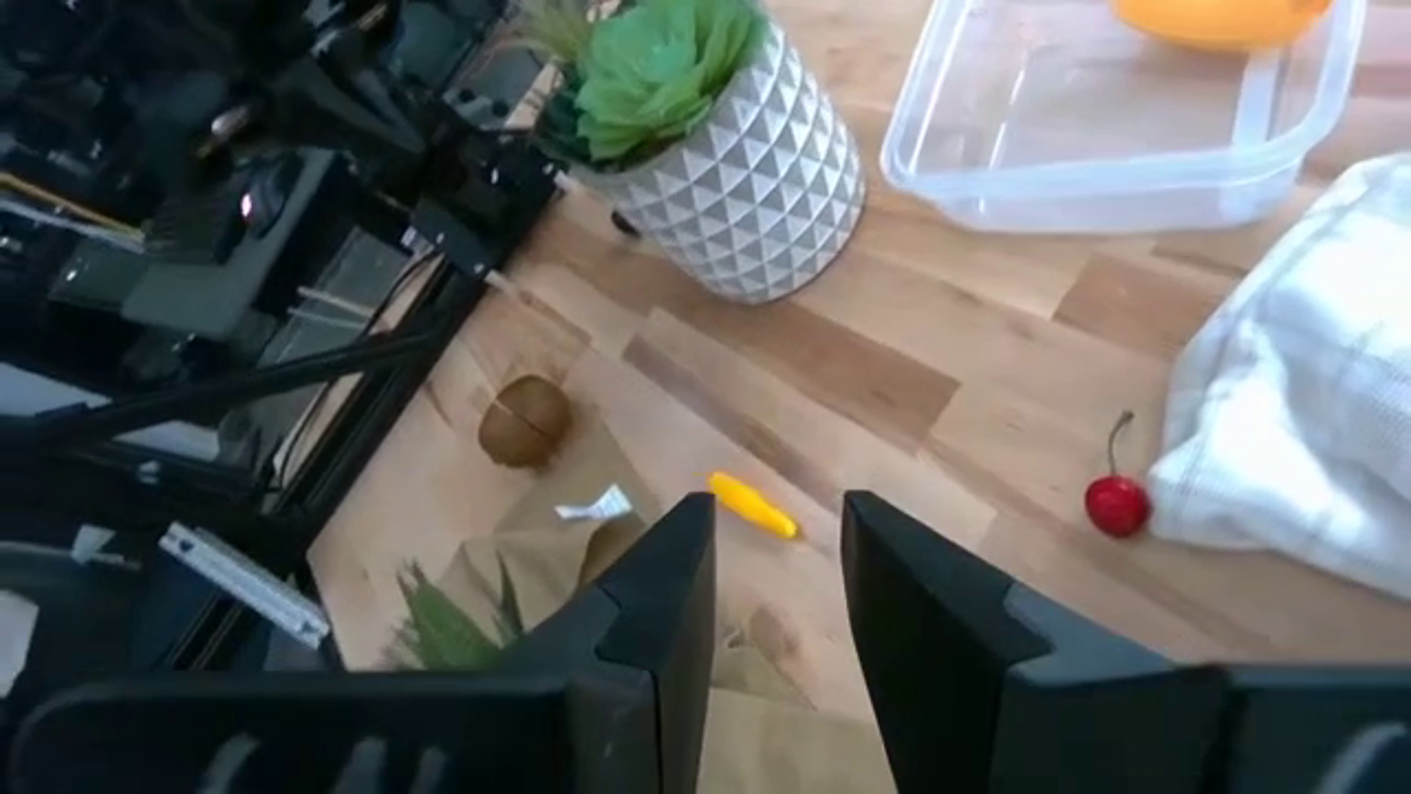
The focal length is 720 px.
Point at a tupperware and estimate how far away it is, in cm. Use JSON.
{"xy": [1074, 129], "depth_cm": 35.9}
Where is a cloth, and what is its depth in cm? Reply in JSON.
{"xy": [1282, 473], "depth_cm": 22.5}
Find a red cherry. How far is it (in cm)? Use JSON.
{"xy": [1114, 497], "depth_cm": 26.4}
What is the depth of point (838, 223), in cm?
40.2
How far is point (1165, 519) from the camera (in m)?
0.247
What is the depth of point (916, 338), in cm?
36.5
